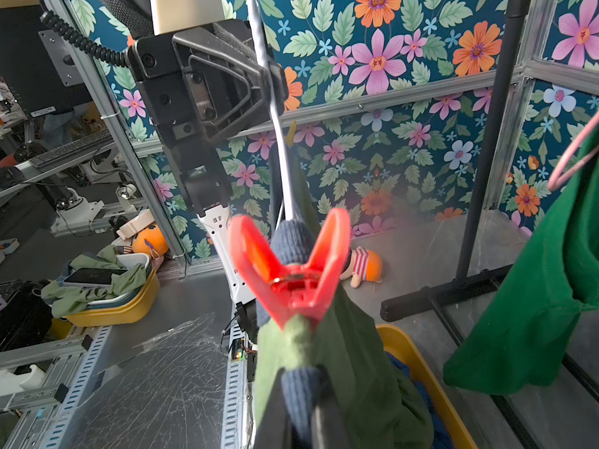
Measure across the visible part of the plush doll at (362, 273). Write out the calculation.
Real size ~ 9.7 cm
Opposite edges: (357, 287), (373, 252)
Size in pixels = sqrt((373 - 357)**2 + (287 - 252)**2) = 38 px
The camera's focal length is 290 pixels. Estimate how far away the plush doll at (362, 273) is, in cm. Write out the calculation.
Distance from the camera = focal length * real size / size in pixels = 290 * 9.7 / 38 = 74.0 cm
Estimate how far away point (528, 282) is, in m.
0.323
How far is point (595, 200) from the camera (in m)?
0.246
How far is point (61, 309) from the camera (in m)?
0.705
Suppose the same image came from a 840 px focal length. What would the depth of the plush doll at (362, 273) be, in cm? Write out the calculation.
Distance from the camera = focal length * real size / size in pixels = 840 * 9.7 / 38 = 214.4 cm
